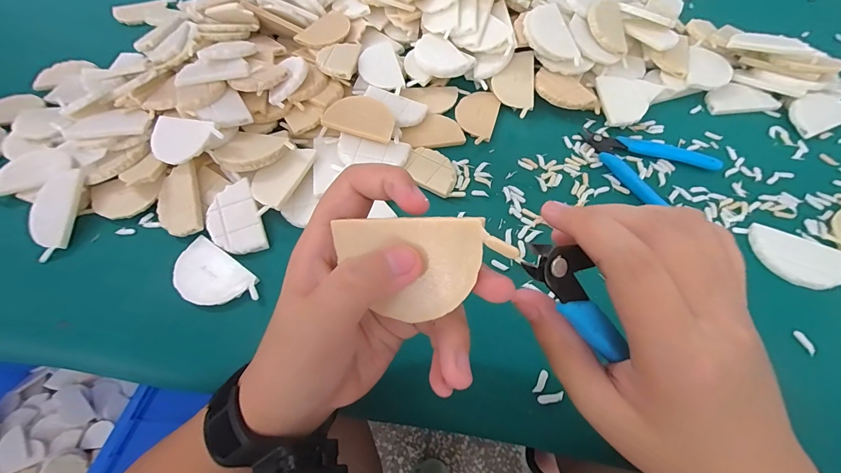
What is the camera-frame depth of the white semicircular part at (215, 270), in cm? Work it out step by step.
Edges: (171, 280), (259, 280)
Physical span across the view: about 6.8 cm
Apparent span = 259 - 171 = 88 px
Focal length: about 350 px
Distance = focal length * physical span / apparent span = 350 * 6.8 / 88 = 27.0 cm
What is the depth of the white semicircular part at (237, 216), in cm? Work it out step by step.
Edges: (226, 186), (249, 253)
Physical span across the view: about 6.0 cm
Apparent span = sqrt((249 - 226)^2 + (253 - 186)^2) = 71 px
Distance = focal length * physical span / apparent span = 350 * 6.0 / 71 = 29.6 cm
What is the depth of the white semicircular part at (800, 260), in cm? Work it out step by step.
Edges: (748, 241), (840, 272)
Physical span across the view: about 7.9 cm
Apparent span = sqrt((840 - 748)^2 + (272 - 241)^2) = 97 px
Distance = focal length * physical span / apparent span = 350 * 7.9 / 97 = 28.5 cm
